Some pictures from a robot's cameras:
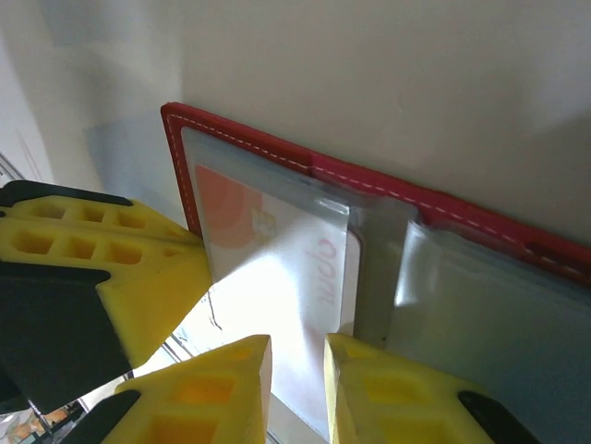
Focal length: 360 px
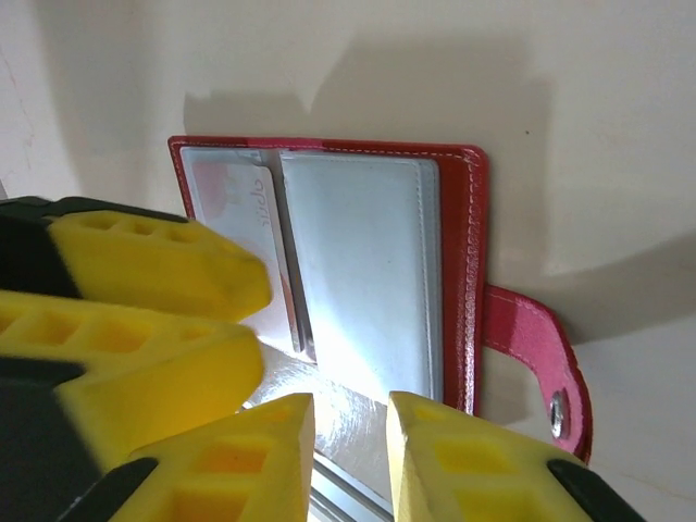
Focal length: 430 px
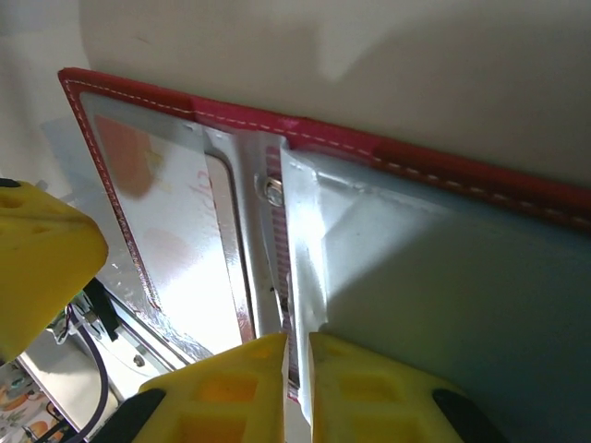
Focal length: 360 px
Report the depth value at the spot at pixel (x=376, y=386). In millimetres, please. It's 71 millimetres away.
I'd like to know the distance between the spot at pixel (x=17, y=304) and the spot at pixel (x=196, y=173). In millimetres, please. They're about 63 millimetres apart.
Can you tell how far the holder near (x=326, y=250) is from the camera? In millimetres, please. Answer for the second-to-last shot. Looks like 154 millimetres.
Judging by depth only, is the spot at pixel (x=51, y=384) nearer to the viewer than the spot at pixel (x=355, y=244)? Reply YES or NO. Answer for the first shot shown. NO
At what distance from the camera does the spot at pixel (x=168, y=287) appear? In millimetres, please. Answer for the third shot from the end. It's roughly 112 millimetres from the lens.
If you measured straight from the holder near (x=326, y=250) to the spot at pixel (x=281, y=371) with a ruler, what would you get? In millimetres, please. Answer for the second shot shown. That's roughly 102 millimetres.
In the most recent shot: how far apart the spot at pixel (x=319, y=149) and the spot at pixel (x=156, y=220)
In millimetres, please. Roughly 70 millimetres in a straight line.
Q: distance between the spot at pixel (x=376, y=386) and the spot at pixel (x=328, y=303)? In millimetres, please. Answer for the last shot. About 19 millimetres apart.
